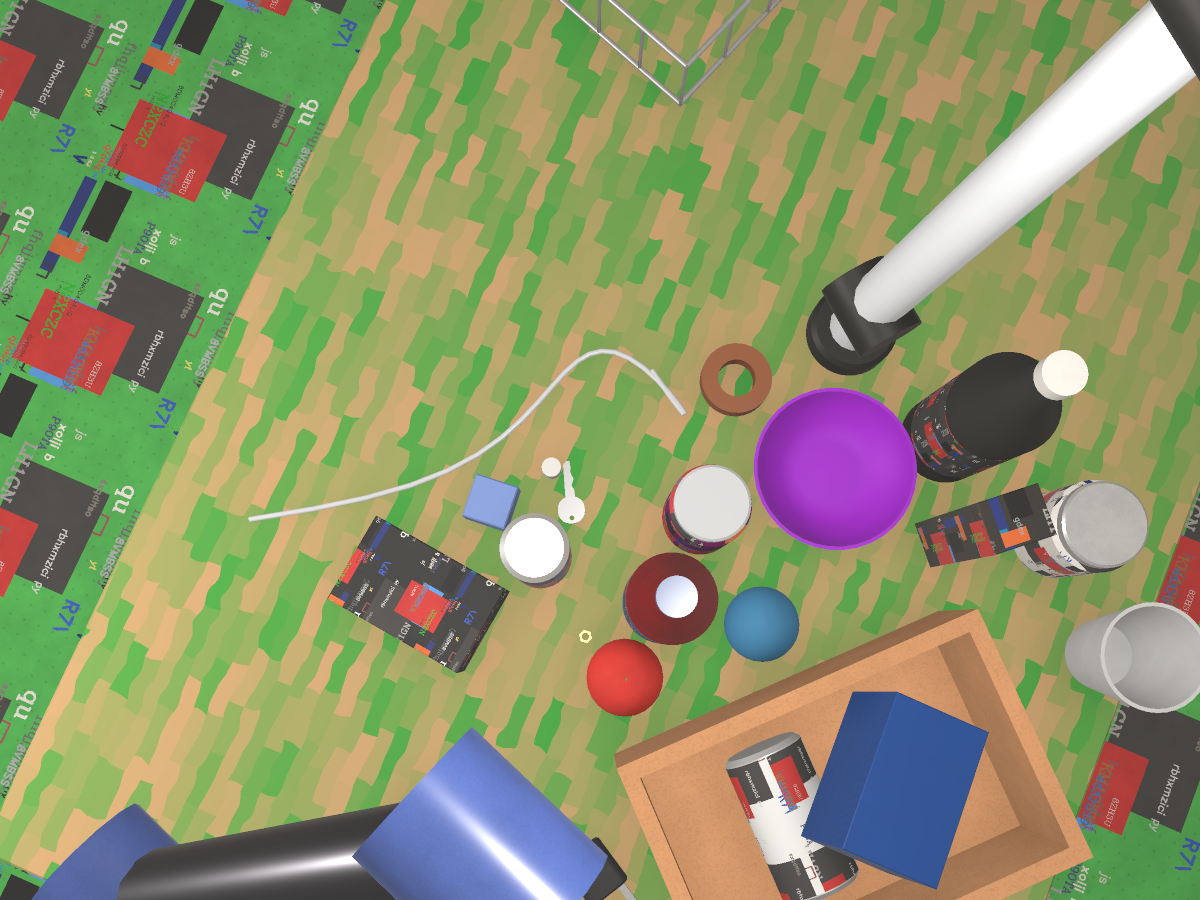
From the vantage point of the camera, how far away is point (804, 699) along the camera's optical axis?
102.0 centimetres

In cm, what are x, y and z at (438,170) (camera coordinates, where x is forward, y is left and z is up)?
(119.8, 14.3, 24.8)

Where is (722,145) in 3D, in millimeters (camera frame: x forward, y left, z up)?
(1202, -109, 271)

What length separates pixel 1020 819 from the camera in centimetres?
111.4

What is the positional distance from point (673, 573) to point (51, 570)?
1168mm

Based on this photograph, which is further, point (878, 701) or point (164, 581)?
point (164, 581)

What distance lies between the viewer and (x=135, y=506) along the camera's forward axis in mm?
1854

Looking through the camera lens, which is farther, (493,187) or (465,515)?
(493,187)

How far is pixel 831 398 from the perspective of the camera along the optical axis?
114.4 cm

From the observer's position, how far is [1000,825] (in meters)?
1.123

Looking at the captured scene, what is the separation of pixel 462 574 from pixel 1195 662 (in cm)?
57.5

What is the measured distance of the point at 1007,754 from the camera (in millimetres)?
1069

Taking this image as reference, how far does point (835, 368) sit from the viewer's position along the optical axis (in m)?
1.156

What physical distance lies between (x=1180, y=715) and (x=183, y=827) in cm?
133.1

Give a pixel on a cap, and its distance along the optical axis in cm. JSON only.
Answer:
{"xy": [551, 468], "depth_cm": 114.5}

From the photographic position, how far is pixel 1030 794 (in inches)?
41.40

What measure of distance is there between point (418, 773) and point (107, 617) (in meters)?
0.295

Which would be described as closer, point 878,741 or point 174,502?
point 878,741
